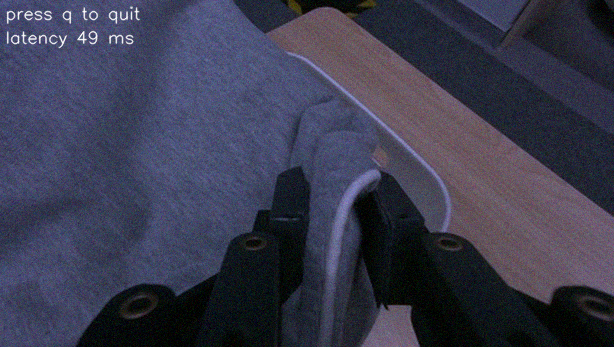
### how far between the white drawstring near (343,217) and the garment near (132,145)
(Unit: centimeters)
about 8.1 centimeters

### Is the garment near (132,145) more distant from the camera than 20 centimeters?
nope

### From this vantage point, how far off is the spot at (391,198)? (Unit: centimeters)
about 8.2 centimeters

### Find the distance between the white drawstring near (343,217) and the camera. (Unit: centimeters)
about 7.6 centimeters

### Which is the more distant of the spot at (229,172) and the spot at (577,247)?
the spot at (577,247)

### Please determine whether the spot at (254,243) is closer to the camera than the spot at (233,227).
yep

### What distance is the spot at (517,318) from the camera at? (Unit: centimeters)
about 4.8 centimeters

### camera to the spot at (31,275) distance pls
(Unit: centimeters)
about 9.8 centimeters

